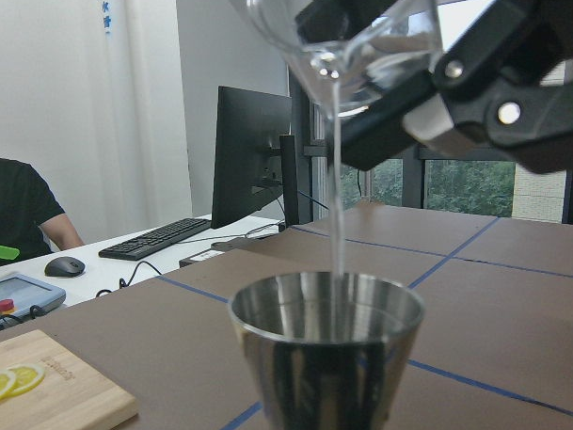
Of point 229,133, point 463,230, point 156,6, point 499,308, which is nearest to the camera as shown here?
point 499,308

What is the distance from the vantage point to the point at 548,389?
443 millimetres

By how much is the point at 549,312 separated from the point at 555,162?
618 millimetres

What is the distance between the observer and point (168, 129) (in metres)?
2.451

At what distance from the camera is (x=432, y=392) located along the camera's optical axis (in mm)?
446

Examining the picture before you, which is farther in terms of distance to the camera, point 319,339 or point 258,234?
point 258,234

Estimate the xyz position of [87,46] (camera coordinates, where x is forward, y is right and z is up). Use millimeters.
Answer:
(2599, -1182, 1004)

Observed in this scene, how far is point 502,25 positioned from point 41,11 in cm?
287.8

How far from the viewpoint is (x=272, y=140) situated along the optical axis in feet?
4.058

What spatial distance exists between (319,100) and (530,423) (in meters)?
0.408

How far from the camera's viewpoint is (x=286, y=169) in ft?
3.904

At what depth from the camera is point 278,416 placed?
14.6 centimetres

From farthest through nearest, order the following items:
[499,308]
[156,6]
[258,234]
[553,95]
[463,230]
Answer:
[156,6]
[258,234]
[463,230]
[499,308]
[553,95]

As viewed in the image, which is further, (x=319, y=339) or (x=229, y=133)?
(x=229, y=133)

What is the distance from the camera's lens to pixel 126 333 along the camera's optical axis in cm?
59.1

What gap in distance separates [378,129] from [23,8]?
282.4 cm

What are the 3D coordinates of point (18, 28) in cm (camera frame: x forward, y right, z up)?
(230.3, -142.2, 98.8)

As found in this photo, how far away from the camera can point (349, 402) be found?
4.89 inches

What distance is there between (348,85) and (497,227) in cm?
107.0

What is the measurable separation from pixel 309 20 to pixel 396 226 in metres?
1.028

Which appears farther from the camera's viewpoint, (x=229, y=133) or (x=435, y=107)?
(x=229, y=133)

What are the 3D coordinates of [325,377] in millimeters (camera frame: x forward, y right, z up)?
(122, 11, -45)

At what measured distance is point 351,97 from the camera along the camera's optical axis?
127 mm
